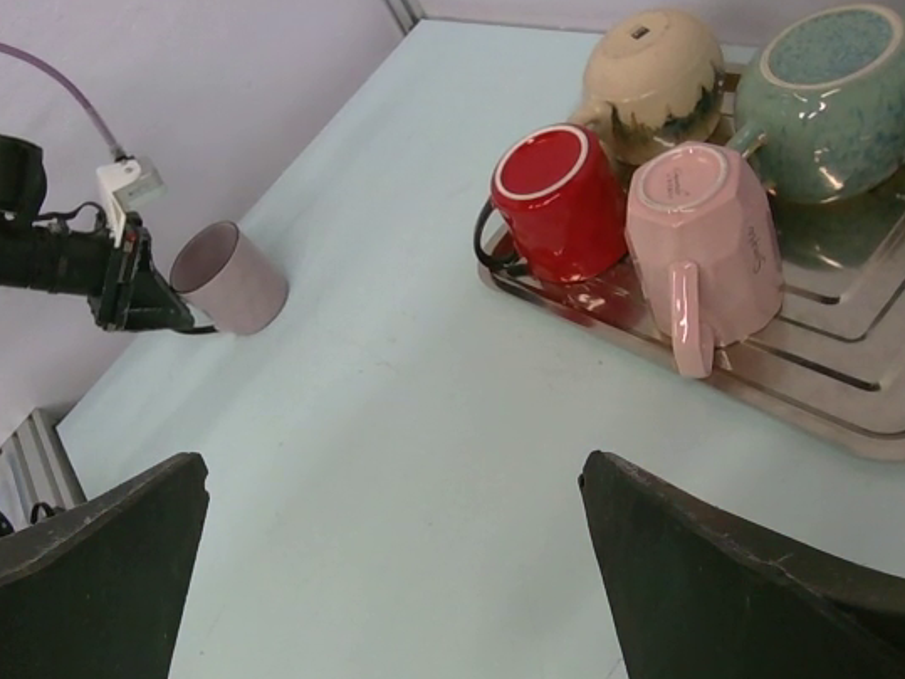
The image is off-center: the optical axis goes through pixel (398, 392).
Locate the pink handle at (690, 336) in 3D relative to the camera. Output x, y, z in centimeters, where the axes are x right, y down, z forward.
(16.7, -3.2, 37.3)
Estimate the offset from the camera to the red mug in centimeters, expressed along x right, y down, z forward.
(10.7, -13.5, 44.5)
Identify the cup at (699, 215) and give its position relative to the camera as x, y, z in centimeters, using the axes x right, y down, z forward.
(16.0, -9.4, 34.7)
